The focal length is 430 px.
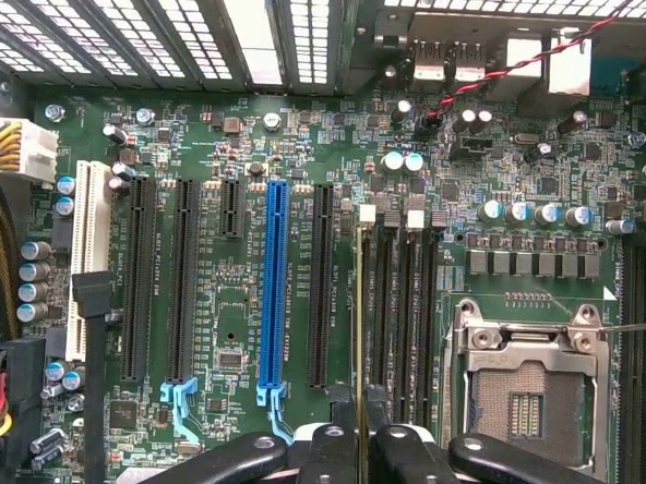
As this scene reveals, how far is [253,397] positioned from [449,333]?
9.4 cm

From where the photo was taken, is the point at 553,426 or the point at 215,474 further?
the point at 553,426

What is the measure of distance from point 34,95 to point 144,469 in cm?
18.0

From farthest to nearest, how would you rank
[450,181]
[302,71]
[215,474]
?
[450,181] → [302,71] → [215,474]

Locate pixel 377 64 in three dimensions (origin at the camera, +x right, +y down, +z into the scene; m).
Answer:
(0.025, -0.081, 0.196)

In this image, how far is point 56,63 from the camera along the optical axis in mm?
181

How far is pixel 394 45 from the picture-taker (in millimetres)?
178

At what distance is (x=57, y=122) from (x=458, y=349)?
0.21m

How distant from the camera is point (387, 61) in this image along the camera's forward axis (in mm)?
193

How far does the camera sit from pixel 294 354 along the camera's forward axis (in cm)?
19.6

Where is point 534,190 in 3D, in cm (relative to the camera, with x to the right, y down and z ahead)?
(9.9, -2.4, 19.9)

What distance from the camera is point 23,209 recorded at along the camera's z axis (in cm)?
19.4

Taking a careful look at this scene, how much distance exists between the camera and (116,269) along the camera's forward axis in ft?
0.65

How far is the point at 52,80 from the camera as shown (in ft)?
0.65

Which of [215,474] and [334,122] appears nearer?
[215,474]

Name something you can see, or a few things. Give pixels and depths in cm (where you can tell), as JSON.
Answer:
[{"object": "ram", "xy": [359, 311]}, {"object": "processor socket", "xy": [521, 387], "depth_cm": 19.1}]

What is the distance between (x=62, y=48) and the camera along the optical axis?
16.6 centimetres

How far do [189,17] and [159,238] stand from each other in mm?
97
